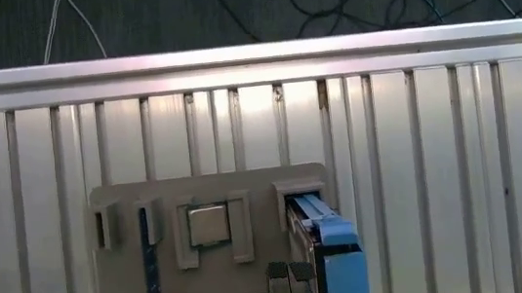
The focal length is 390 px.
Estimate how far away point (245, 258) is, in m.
0.324
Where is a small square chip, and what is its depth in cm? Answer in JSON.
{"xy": [209, 226], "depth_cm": 32.5}
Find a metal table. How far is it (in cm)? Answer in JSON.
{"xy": [441, 176], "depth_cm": 35.0}
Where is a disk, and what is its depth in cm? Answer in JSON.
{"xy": [333, 249], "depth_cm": 18.9}
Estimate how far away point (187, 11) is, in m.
1.185
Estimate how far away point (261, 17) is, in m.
1.189
